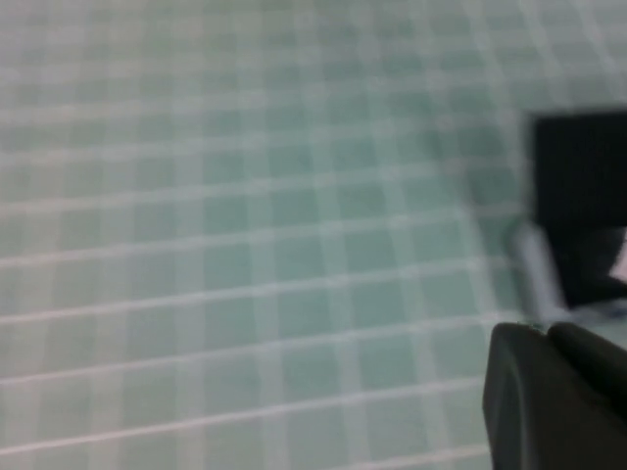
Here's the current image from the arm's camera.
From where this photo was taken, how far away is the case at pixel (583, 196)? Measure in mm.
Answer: 366 mm
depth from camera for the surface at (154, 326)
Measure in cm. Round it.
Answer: 38 cm
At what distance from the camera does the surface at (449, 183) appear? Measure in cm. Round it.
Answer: 43 cm
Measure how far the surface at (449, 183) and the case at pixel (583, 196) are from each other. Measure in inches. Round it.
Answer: 4 in
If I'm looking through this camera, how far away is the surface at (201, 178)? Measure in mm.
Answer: 426 mm
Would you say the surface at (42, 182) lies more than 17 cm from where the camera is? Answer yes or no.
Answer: Yes
